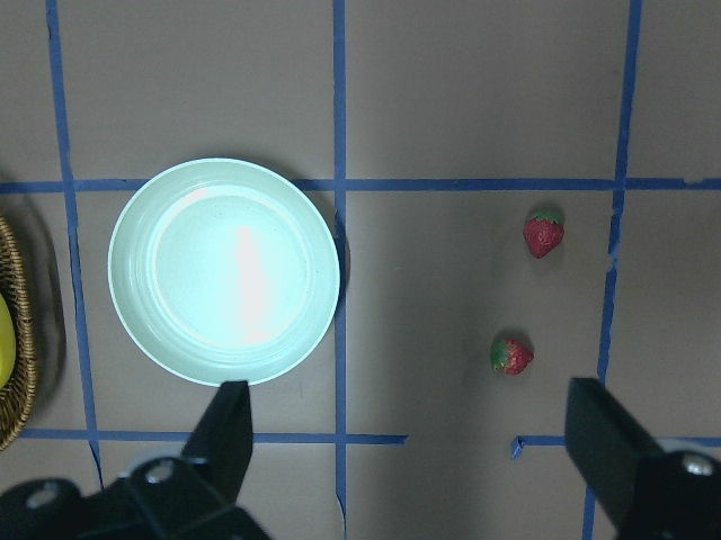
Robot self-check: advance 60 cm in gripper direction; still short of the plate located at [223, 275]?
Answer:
no
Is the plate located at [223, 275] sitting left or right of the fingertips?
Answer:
For the plate located at [223, 275], it's left.
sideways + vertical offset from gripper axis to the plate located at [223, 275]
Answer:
The gripper should go 14.7 cm to the left and 3.1 cm down.
